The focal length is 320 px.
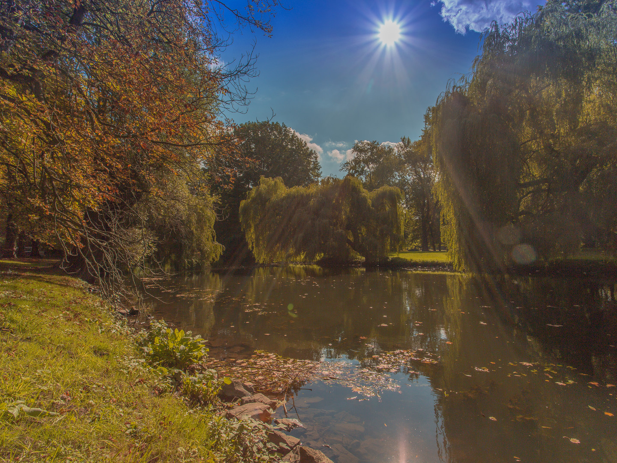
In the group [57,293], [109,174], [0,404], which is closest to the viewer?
[0,404]

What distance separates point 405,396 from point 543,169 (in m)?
10.6

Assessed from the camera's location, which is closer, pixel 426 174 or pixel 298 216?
pixel 298 216

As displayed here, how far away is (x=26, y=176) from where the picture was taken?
3844mm

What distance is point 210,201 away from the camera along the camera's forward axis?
16491 millimetres

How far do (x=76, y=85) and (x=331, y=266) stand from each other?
63.7 feet

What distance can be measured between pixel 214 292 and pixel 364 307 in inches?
242

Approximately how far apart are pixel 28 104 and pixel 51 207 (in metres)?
1.34

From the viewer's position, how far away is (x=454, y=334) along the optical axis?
6386 mm

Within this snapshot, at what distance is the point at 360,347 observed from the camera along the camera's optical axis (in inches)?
231

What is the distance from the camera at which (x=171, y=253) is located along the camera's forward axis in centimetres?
2045

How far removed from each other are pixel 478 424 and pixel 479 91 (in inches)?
447

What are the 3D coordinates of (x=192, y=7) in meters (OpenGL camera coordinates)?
(-1.76, 3.40, -4.98)

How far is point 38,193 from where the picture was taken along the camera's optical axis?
15.9 ft

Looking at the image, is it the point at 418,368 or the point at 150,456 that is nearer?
the point at 150,456

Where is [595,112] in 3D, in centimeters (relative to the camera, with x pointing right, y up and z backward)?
(974, 402, -1049)

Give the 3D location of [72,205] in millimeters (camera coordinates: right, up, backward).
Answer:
(-4457, 490, -6323)

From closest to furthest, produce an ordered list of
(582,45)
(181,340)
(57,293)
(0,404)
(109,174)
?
(0,404), (181,340), (57,293), (109,174), (582,45)

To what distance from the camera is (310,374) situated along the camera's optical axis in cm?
474

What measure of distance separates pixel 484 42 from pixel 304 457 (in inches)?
542

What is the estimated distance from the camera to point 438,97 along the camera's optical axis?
468 inches

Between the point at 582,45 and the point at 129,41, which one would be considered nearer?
the point at 129,41

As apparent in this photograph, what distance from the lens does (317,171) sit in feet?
131
